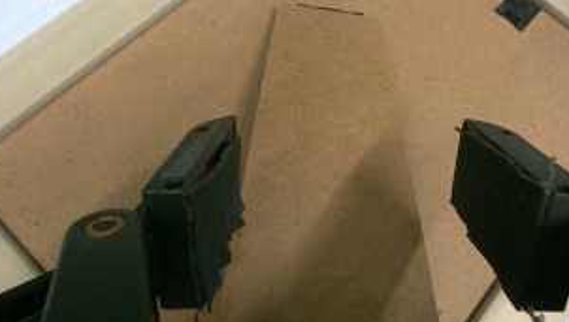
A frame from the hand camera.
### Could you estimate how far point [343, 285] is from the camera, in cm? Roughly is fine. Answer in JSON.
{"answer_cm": 9}

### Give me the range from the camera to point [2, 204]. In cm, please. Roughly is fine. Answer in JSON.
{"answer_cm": 14}

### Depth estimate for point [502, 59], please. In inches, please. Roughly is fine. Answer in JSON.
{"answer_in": 6}

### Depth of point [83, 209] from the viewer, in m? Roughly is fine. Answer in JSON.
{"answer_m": 0.14}

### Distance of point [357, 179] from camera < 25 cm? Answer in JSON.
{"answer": true}

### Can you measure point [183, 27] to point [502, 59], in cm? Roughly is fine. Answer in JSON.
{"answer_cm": 13}

